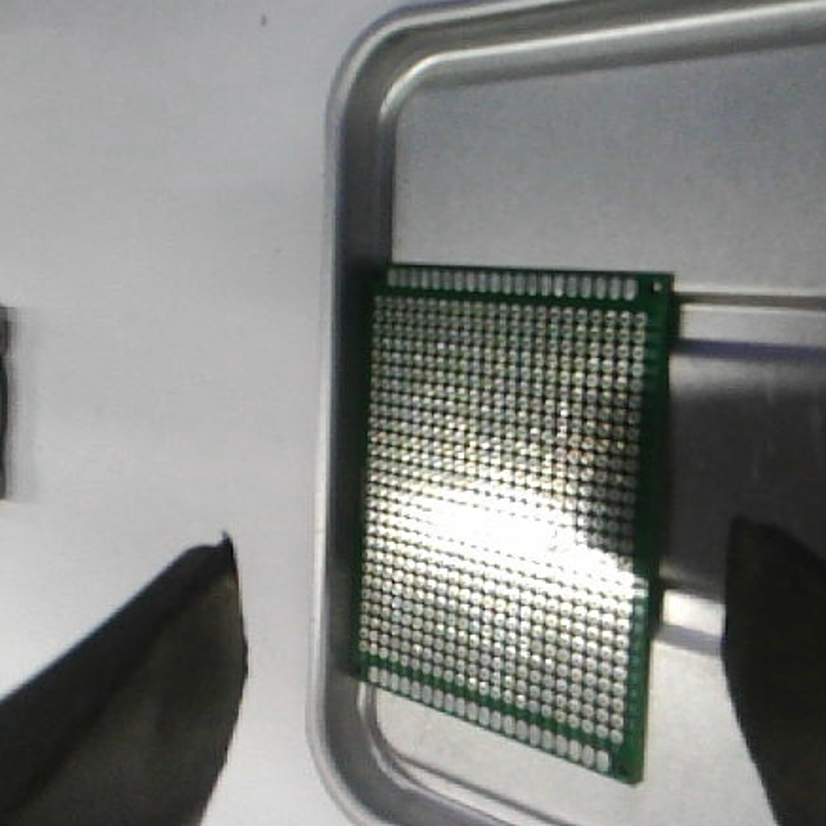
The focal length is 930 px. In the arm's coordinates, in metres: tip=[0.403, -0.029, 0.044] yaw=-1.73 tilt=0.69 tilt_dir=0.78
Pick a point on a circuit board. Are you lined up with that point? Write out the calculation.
Circuit board: pixel (518, 408)
Going straight down, the gripper lands at: (616, 554)
Offset right in the image ≈ -0.017 m
Offset up in the image ≈ 0.023 m
Image right, in the arm's axes = (cos(yaw), sin(yaw)) = (cos(-1.73), sin(-1.73)) = (-0.159, -0.987)
Image up, in the arm's axes = (-sin(yaw), cos(yaw)) = (0.987, -0.159)
Move = offset right · image right + offset up · image up = -0.017 · (-0.159, -0.987) + 0.023 · (0.987, -0.159) = (0.025, 0.013) m
New position = tip + move = (0.403, -0.029) + (0.025, 0.013) = (0.428, -0.016) m
Length of the move = √(0.025² + 0.013²) = 0.028 m
Lined up (within 0.02 m)? 0.028 ≥ 0.02, so no
